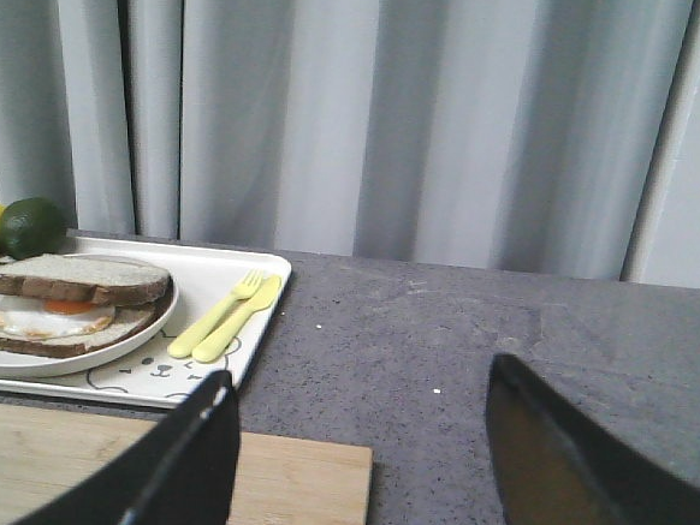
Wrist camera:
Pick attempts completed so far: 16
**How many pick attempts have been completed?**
16 pick attempts

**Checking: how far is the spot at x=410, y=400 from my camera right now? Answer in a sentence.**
By my estimate, the spot at x=410, y=400 is 48.5 cm from the camera.

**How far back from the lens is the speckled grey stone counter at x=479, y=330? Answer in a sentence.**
Seen from the camera, the speckled grey stone counter at x=479, y=330 lies at a depth of 58.5 cm.

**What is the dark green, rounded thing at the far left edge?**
It looks like an avocado, though it is partly cut off by the edge of the photo.

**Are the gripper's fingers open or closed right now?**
The gripper is open, with a wide gap between its fingers.

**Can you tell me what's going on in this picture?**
A gripper's two dark fingers reach over a dark speckled counter with a wooden board and a white tray holding a sandwich on a plate and yellow cutlery, in front of a grey curtain.

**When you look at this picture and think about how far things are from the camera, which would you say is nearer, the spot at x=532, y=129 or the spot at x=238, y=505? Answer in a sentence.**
The spot at x=532, y=129 and the spot at x=238, y=505 differ in depth, and the closer of them is the spot at x=238, y=505.

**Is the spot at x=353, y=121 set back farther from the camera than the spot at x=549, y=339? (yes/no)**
yes

